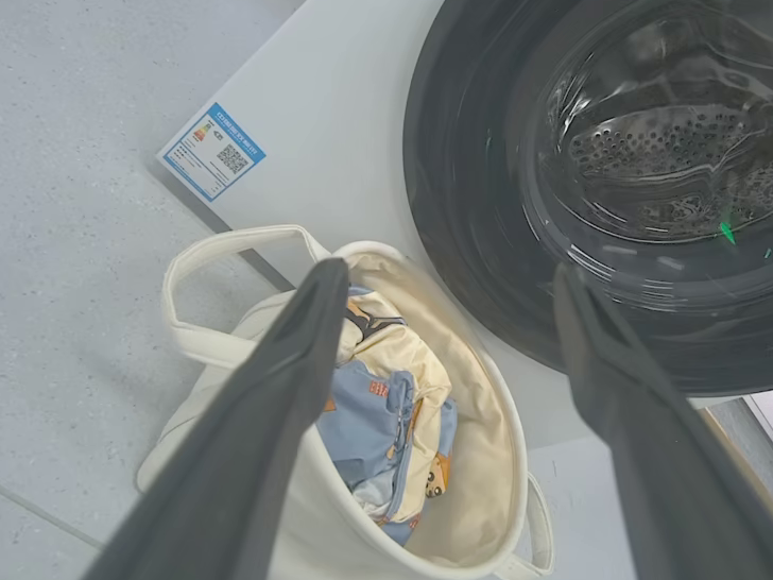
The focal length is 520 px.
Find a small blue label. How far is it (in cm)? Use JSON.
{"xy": [215, 154], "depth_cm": 54.7}
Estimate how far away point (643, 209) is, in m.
0.517
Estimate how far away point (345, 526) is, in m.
0.368
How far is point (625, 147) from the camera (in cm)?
48.4
